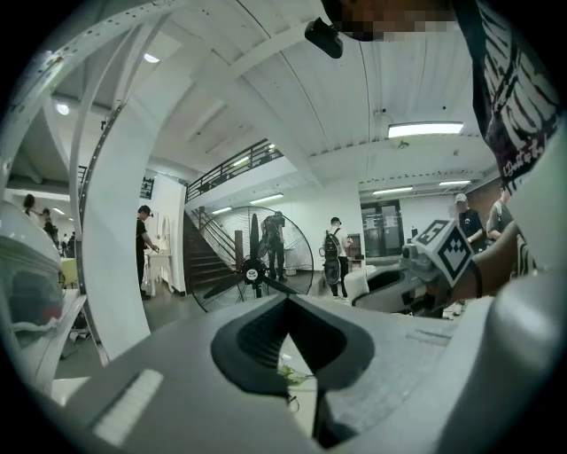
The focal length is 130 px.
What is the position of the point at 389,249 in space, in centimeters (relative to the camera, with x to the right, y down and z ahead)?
(397.9, 84.9, 428.2)

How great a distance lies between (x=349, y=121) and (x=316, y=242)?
8.848 ft

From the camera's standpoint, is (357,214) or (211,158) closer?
(357,214)

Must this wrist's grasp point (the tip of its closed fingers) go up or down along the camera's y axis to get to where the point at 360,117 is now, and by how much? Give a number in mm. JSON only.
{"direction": "up", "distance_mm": 1576}

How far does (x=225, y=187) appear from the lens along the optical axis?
350.5 cm

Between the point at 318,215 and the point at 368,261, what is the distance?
9.867 feet

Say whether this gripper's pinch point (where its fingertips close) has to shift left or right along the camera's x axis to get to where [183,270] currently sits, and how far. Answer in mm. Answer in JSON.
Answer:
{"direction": "left", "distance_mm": 1726}

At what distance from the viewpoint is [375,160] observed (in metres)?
2.437

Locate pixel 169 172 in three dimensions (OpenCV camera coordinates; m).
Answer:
(-5.175, -2.478, 4.702)

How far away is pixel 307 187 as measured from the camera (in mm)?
3635

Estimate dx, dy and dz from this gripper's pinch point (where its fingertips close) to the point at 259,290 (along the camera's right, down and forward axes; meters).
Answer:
(-0.171, 0.356, 0.702)

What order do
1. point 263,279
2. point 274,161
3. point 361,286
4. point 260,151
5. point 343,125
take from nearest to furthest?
point 361,286 < point 263,279 < point 343,125 < point 274,161 < point 260,151

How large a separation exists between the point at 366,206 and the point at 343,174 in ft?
7.972

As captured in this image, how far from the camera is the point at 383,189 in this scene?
3.178m

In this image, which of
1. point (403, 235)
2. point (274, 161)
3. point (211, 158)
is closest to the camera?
point (274, 161)

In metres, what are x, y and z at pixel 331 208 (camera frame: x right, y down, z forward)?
(1.222, -0.475, 3.320)

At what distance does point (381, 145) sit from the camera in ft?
5.814

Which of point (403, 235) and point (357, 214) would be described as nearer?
point (357, 214)

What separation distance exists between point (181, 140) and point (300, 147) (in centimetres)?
563.4

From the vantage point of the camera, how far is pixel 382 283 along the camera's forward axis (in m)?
0.195

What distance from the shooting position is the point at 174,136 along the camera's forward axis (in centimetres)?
395.9

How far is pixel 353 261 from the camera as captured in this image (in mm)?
2772

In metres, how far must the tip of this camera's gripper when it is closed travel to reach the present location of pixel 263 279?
0.719

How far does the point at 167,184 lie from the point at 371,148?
4199 mm

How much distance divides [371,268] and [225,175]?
5168mm

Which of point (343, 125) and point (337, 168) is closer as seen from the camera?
point (343, 125)

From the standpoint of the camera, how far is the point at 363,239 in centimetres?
291.4
